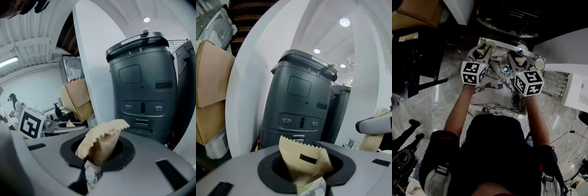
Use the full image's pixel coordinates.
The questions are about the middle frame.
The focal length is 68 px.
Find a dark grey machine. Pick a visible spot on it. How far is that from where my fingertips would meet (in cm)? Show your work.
Where the fingertips would meet: at (308, 139), depth ≈ 11.0 cm
Dark grey machine: at (298, 104), depth ≈ 47.5 cm
Ahead = object depth − fingertip depth = 47.5 − 11.0 = 36.5 cm
Right of the fingertips ≈ -4.7 cm
Down from the fingertips ≈ -7.5 cm
Distance = √(ahead² + right² + down²) = √(36.5² + (-4.7)² + (-7.5)²) = 37.6 cm
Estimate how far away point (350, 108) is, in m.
0.52
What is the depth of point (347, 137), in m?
0.48
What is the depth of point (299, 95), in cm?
46.7
